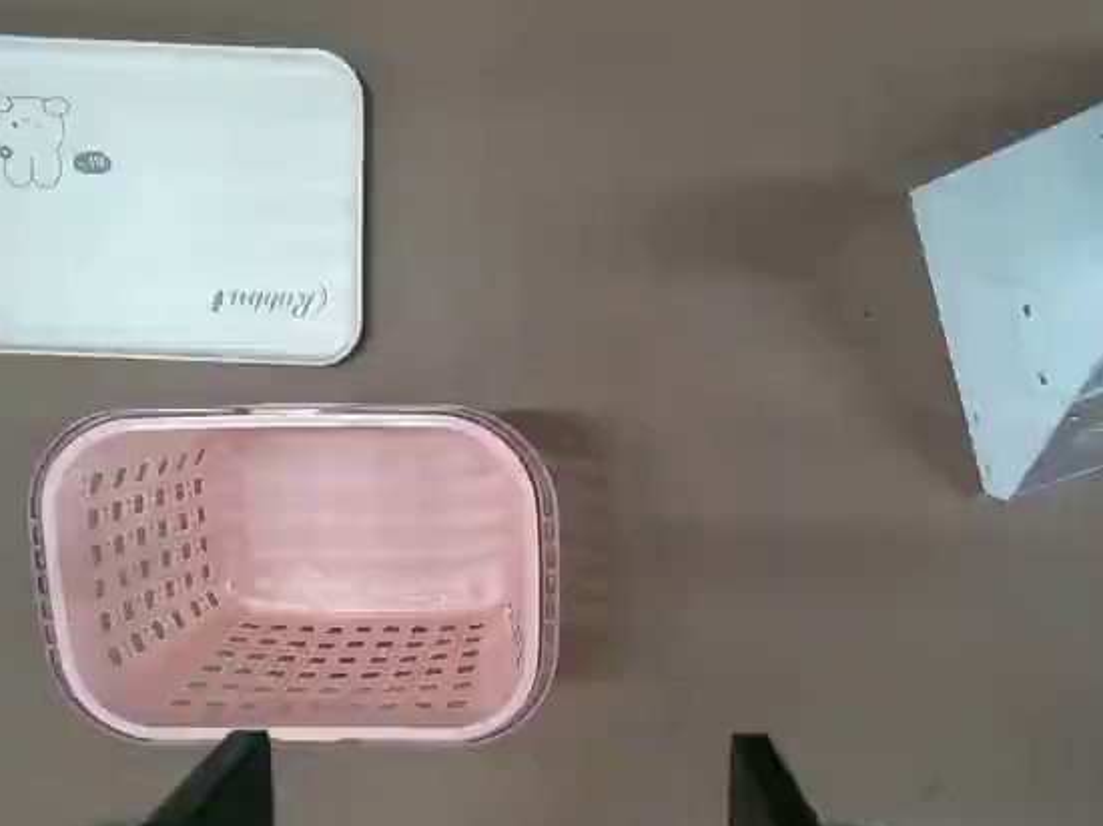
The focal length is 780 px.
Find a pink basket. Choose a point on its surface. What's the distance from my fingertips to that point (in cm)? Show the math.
Where the fingertips would meet: pixel (505, 744), depth ≈ 15.6 cm
Pink basket: pixel (299, 572), depth ≈ 61.6 cm
Ahead = object depth - fingertip depth = 61.6 - 15.6 = 46.0 cm
Right of the fingertips ≈ -18.7 cm
Down from the fingertips ≈ 1.3 cm
Distance = √(ahead² + right² + down²) = √(46.0² + (-18.7)² + 1.3²) = 49.7 cm
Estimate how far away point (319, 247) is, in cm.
57.3
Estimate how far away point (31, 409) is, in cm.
59.8
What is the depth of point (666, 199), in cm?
57.0
